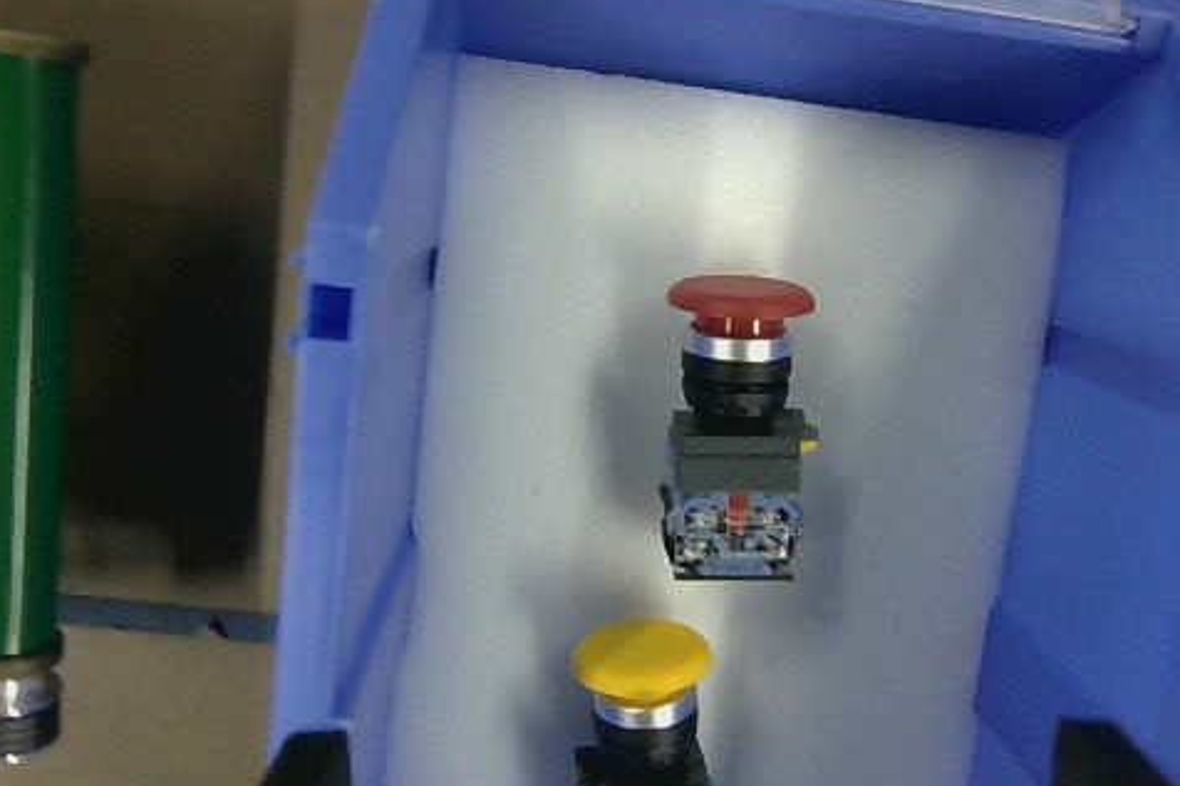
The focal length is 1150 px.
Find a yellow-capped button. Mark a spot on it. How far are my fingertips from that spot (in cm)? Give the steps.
Where the fingertips would meet: at (694, 752), depth ≈ 16.0 cm
Yellow-capped button: at (645, 660), depth ≈ 31.4 cm
Forward = object depth − fingertip depth = 31.4 − 16.0 = 15.4 cm
Right of the fingertips ≈ -0.2 cm
Down from the fingertips ≈ 3.1 cm
Distance = √(forward² + right² + down²) = √(15.4² + (-0.2)² + 3.1²) = 15.7 cm
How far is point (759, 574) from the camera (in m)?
0.303
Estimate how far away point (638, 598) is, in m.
0.334
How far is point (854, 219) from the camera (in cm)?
32.1
